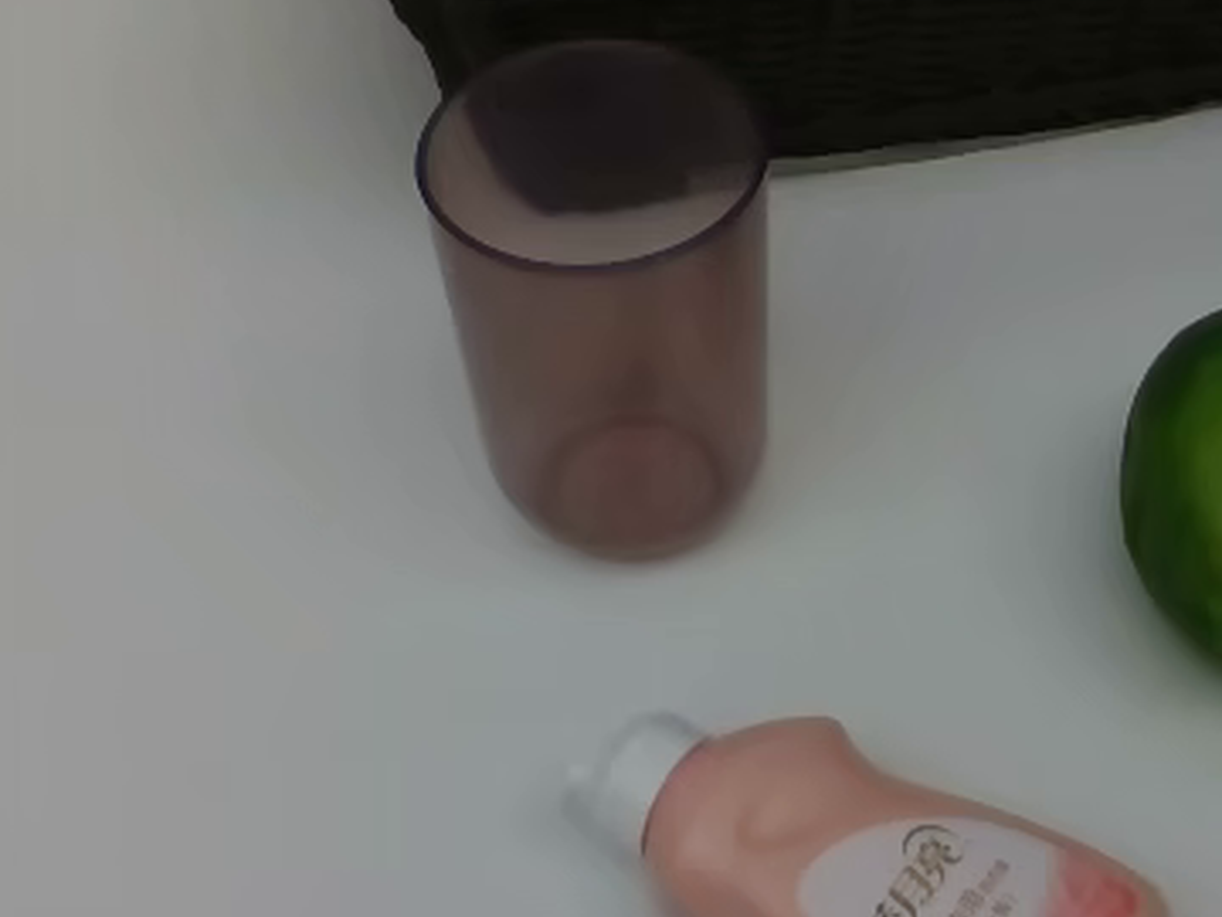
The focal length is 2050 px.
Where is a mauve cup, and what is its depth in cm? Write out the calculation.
Pixel: (595, 171)
Opposite edges: (592, 42), (592, 551)
Size in the image = 551 - 42 = 509 px
Actual size ~ 10.9 cm
Depth = focal length * actual size / size in the image = 2050 * 10.9 / 509 = 43.9 cm
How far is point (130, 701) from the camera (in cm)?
44.4
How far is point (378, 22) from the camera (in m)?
0.576
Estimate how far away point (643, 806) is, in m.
0.395
